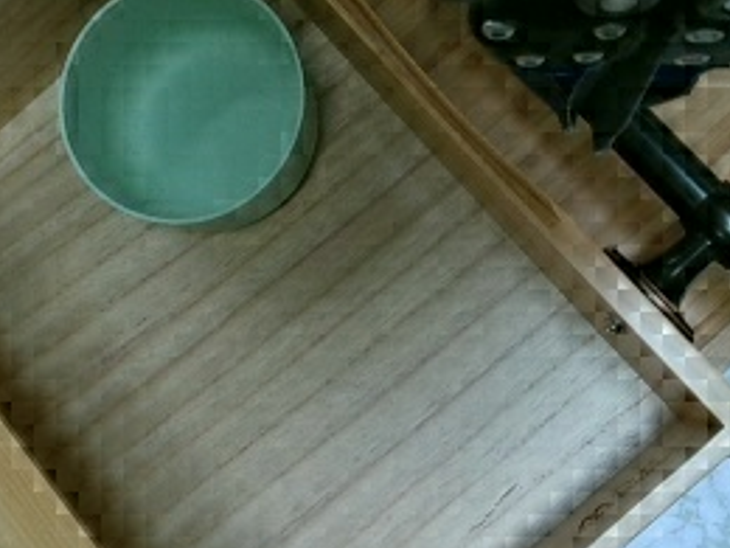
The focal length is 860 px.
sensor-to-green bowl at [186, 102] distance (millimeters): 436
range to the black bar handle at [708, 229] (millimeters): 342
pixel [110, 74] z distance from camera (millimeters): 421
camera-to-pixel [579, 217] distance (millimeters): 419
depth of pixel [240, 234] (millimeters): 435
